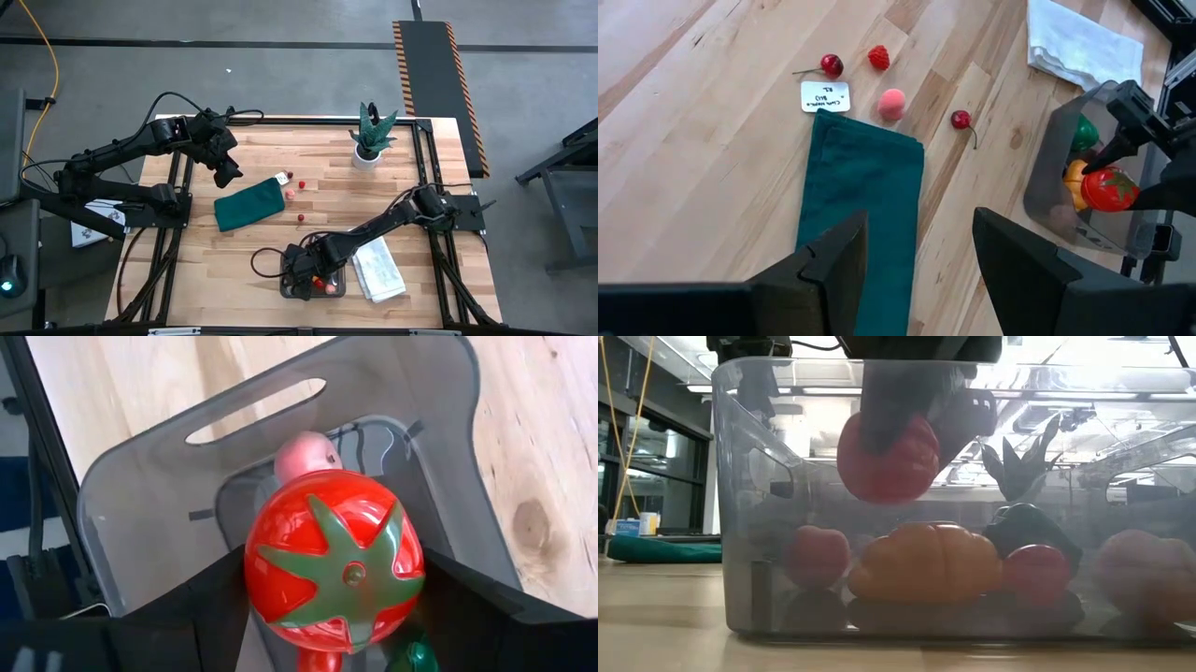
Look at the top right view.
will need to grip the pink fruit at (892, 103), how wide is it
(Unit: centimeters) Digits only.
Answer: 2.9
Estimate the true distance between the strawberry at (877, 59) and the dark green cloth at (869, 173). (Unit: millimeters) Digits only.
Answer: 129
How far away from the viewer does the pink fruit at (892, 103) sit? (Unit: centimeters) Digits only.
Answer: 32.5
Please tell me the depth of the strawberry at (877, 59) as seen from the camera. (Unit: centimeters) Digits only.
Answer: 33.8
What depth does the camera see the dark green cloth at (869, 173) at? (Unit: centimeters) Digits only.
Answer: 32.1
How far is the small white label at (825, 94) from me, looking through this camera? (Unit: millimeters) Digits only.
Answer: 324
